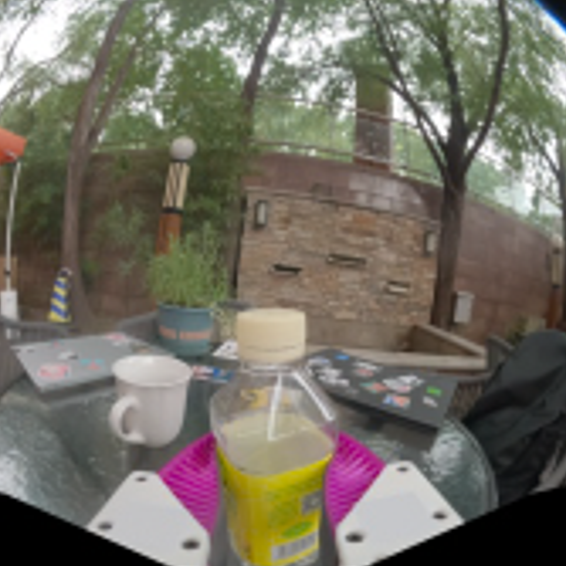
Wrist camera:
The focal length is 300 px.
Operator: Distance between the desk at pixel (59, 449) and the brick wall at pixel (347, 255) please
Robot: Around 339 cm
Operator: Depth to the desk at pixel (59, 449), please.
Robot: Around 22 cm
Operator: Need depth of the brick wall at pixel (347, 255) from the camera.
Robot: Around 342 cm
Operator: Find the depth of pixel (83, 221).
Robot: Around 286 cm
Operator: From the camera, how far is pixel (35, 330)?
Robot: Around 69 cm
Operator: In terms of depth, which comes first from the camera: pixel (137, 350) or pixel (303, 262)?
Robot: Pixel (137, 350)
Operator: I'd like to know the distance between pixel (137, 350) and pixel (35, 330).
Robot: Around 50 cm
